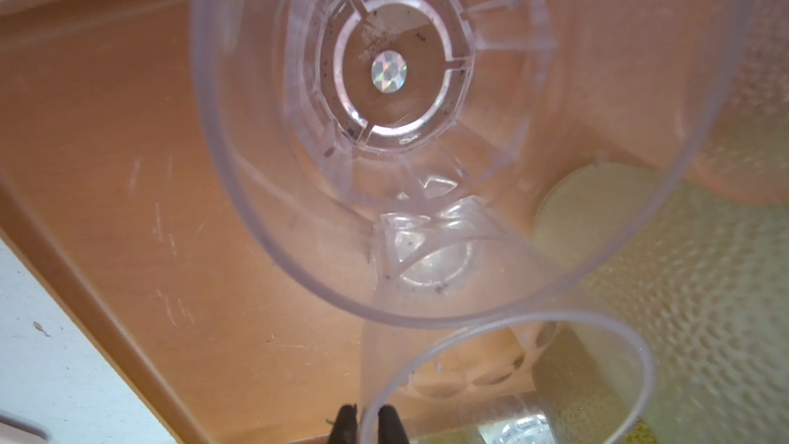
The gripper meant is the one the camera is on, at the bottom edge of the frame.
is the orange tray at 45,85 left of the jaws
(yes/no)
Yes.
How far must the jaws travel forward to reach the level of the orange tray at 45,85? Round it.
~7 centimetres.
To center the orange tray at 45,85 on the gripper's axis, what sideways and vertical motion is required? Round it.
12 centimetres to the left, 8 centimetres up.
